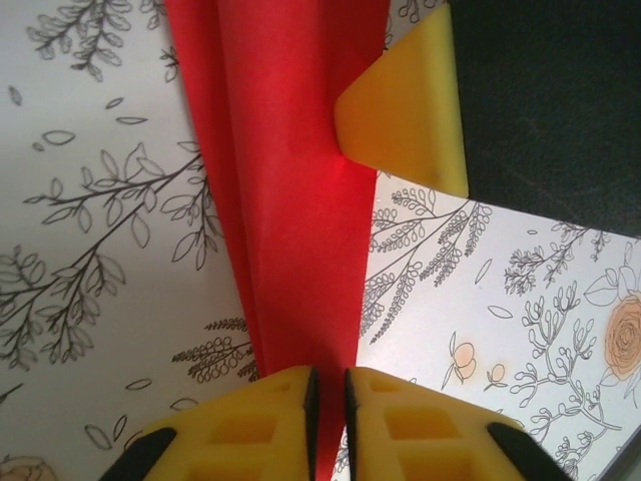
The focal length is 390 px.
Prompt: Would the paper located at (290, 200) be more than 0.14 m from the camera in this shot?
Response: No

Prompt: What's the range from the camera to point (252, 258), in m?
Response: 0.094 m

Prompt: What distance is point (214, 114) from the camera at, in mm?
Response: 89 mm

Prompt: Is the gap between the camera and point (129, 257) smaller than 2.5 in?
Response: No

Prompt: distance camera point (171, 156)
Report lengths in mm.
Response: 87 mm

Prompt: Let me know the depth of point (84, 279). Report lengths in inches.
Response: 3.2 in

